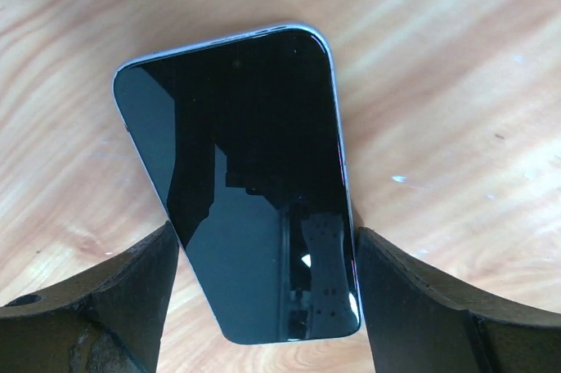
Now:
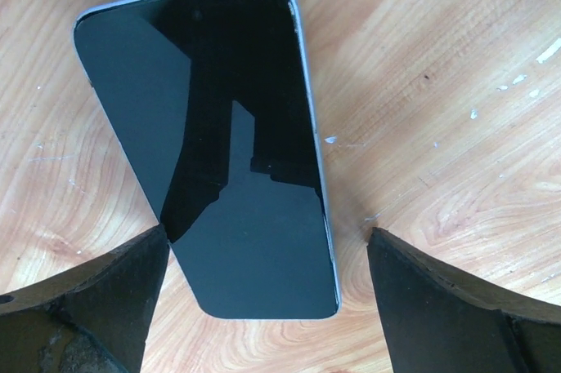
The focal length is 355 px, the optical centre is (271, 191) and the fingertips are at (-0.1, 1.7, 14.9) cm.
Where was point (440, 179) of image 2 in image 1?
[486, 228]
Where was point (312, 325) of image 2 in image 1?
[328, 350]
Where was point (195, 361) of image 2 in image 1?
out of view
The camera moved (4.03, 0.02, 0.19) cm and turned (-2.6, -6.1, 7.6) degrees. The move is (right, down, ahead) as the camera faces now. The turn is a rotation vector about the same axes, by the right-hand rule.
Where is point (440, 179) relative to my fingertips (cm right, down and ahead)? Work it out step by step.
Match in image 1: (486, 228)
Lens distortion: small
Corrected for the turn = (486, 228) rotated by (2.6, 6.1, -7.6) degrees = (543, 181)
Shift in x = 543 - 440 = 103 px
Pixels from centre = 543 - 271 = 272 px
Depth = (focal length * move right - pixels from centre * move ahead) / shift = (355 * 4.03 - 272 * 0.19) / 103 = (1430.65 - 51.68) / 103 = 1378.97 / 103 = 13.4 cm
Right of the camera = (x - centre x) * depth / focal length = (440 - 271) * 13.4 / 355 = 6.4 cm
Down from the camera = (y - centre y) * depth / focal length = (179 - 191) * 13.4 / 355 = -0.5 cm
Offset = (right, down, depth) - fingertips = (6.4, -0.5, 13.4) - (-0.1, 1.7, 14.9) = (6.5, -2.2, -1.5) cm
Between the fingers? no
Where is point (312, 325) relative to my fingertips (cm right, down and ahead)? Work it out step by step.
Match in image 1: (328, 350)
Lens distortion: small
Corrected for the turn = (328, 350) rotated by (2.6, 6.1, -7.6) degrees = (386, 323)
Shift in x = 386 - 312 = 74 px
Pixels from centre = 386 - 271 = 115 px
Depth = (focal length * move right - pixels from centre * move ahead) / shift = (355 * 4.03 - 115 * 0.19) / 74 = (1430.65 - 21.85) / 74 = 1408.8 / 74 = 19.0 cm
Right of the camera = (x - centre x) * depth / focal length = (312 - 271) * 19.0 / 355 = 2.2 cm
Down from the camera = (y - centre y) * depth / focal length = (325 - 191) * 19.0 / 355 = 7.2 cm
Offset = (right, down, depth) - fingertips = (2.2, 7.2, 19.0) - (-0.1, 1.7, 14.9) = (2.3, 5.5, 4.1) cm
Between the fingers? no
